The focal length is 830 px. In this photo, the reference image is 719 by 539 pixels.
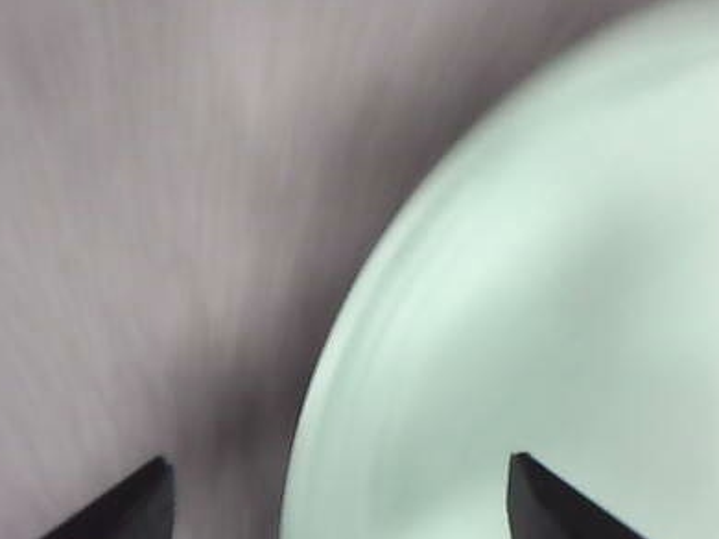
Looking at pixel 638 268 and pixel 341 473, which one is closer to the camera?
pixel 341 473

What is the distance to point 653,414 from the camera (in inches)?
7.67

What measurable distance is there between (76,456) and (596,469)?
11.6cm

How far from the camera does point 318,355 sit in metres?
0.182

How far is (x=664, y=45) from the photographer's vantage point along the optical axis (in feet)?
0.533

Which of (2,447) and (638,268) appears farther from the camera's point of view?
(638,268)

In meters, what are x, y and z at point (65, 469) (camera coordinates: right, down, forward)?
(-0.061, 0.042, 0.172)

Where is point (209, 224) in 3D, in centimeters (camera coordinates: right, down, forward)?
(-3.2, -1.0, 17.4)

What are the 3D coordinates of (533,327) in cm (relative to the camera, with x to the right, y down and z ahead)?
(3.9, 1.3, 18.8)

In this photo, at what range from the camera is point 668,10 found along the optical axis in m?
0.189

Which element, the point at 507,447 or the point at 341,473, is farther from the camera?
the point at 507,447

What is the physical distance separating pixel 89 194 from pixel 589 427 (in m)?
0.122

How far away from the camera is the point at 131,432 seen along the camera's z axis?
0.174 m

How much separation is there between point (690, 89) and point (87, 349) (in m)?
0.135

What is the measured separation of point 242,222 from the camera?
0.176 m

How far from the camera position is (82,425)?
17.2cm

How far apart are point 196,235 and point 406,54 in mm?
60

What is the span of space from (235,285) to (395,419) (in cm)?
4.5

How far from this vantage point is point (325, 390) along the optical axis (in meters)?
0.153

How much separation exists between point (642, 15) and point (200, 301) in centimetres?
11.7

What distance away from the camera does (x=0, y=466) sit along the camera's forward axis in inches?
6.65
